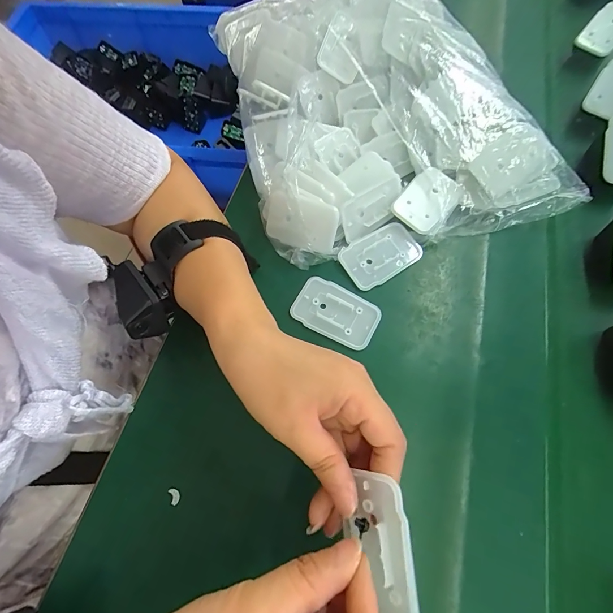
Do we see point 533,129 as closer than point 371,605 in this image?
No

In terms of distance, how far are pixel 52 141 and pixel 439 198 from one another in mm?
293

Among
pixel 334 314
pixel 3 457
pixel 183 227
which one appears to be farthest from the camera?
pixel 334 314

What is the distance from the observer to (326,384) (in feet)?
0.61

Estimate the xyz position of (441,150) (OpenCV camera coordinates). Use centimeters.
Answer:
(12.1, -14.1, 30.6)

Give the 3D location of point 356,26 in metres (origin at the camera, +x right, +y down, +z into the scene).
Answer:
(0.049, -0.273, 0.321)

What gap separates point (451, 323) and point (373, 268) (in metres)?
0.08

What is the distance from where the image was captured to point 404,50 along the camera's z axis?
31.8 centimetres

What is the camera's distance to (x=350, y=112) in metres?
0.34

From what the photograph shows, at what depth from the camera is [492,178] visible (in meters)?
0.30

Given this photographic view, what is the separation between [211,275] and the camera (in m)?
0.24

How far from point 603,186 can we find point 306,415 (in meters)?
0.35

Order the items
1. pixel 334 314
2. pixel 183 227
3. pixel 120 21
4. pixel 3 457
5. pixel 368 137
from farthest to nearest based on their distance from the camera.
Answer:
pixel 120 21, pixel 368 137, pixel 334 314, pixel 183 227, pixel 3 457

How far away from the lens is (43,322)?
0.626 ft

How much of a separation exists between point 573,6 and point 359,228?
1.535 ft

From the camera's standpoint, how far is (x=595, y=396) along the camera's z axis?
0.27 m

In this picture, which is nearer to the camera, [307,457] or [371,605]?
[371,605]

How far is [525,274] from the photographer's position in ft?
0.96

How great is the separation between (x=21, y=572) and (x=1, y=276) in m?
0.24

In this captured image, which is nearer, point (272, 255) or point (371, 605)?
point (371, 605)

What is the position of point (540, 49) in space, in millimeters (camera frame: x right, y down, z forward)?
(461, -507, 661)

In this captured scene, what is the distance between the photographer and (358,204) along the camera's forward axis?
0.30 meters
